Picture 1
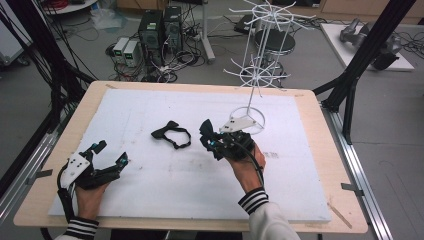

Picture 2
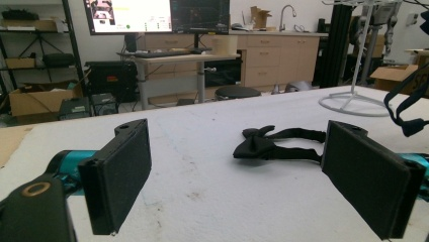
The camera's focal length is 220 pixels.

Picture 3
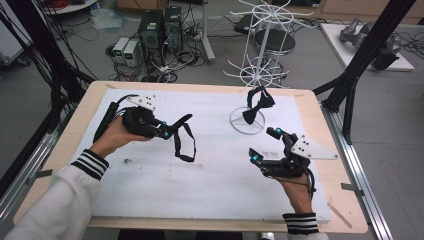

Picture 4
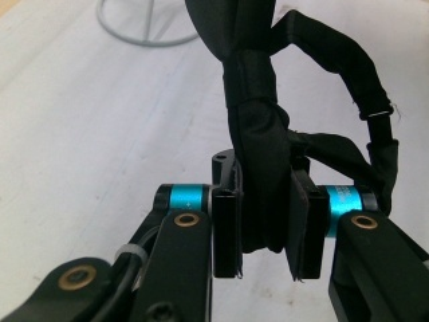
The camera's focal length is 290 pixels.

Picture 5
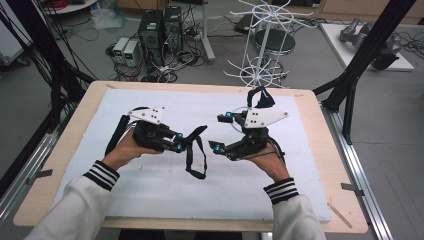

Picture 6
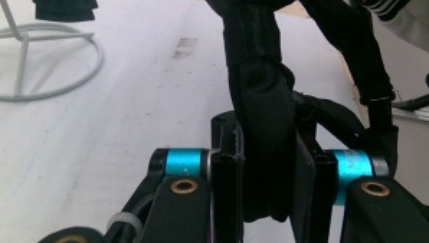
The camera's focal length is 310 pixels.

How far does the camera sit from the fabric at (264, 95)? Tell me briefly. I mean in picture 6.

0.08 m.

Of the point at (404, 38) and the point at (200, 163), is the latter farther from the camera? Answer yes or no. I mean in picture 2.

No

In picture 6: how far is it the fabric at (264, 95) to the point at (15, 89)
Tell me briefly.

Roughly 0.30 m in a straight line.

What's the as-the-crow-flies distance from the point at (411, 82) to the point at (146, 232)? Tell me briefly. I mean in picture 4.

Best guess: 0.38 m.

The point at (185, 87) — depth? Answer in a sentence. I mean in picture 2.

The camera is 2.08 m from the point at (185, 87).

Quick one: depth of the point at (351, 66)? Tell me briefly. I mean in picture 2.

Depth: 3.49 m.

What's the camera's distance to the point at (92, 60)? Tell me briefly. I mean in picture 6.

Roughly 0.36 m from the viewpoint.

